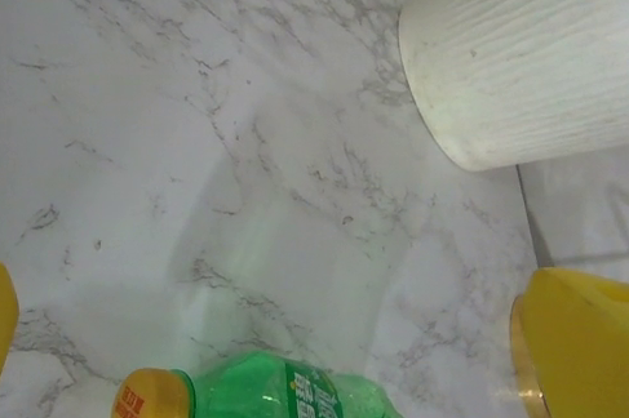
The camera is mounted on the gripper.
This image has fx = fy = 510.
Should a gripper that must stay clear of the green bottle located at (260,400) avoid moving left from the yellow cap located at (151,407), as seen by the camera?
no
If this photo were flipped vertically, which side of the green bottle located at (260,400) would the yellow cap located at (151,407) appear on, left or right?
left
